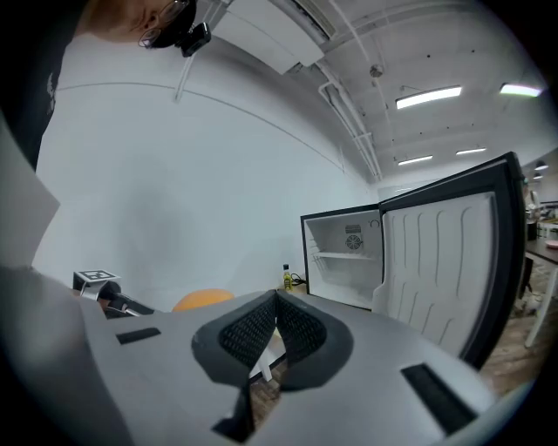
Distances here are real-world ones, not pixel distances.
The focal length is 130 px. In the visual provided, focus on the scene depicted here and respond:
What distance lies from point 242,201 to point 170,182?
1.282ft

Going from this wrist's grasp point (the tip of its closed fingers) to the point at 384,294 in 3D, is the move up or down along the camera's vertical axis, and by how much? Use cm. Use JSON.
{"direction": "down", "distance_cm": 17.3}

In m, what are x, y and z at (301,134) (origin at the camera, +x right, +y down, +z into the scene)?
(0.244, -0.993, 1.301)

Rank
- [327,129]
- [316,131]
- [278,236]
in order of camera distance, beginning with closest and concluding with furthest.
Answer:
[278,236] → [316,131] → [327,129]

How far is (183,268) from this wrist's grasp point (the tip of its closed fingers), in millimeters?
591

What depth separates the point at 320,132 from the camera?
1681 millimetres

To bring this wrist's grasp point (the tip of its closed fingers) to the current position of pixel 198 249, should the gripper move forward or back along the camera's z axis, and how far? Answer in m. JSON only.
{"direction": "forward", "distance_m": 0.446}

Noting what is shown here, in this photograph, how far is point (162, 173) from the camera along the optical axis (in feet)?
1.49

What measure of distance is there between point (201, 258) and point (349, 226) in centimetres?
76.6

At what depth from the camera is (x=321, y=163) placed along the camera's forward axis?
154.9 cm

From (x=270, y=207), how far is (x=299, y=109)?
146.2 cm

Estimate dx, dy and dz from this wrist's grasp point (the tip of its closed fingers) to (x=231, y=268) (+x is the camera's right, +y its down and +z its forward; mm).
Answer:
(-248, 190, 552)

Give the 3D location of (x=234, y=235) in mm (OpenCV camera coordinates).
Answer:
(-242, 68, 696)

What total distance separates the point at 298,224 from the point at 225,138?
82.2cm

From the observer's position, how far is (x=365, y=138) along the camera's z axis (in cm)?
194.3

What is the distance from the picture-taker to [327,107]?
6.240 feet

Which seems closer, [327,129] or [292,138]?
[292,138]

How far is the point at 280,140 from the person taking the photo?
1.04m

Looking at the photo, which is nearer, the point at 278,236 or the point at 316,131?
the point at 278,236

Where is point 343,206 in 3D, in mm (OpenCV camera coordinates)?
(1024, -259, 1958)

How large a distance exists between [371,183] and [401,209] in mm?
5020

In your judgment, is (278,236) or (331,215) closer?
(331,215)

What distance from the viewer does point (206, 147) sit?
0.61m

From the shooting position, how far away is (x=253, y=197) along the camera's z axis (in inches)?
31.64

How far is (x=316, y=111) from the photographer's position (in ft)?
5.79

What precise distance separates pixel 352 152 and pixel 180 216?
3.68m

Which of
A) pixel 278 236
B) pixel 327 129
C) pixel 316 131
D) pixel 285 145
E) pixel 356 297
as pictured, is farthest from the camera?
pixel 327 129
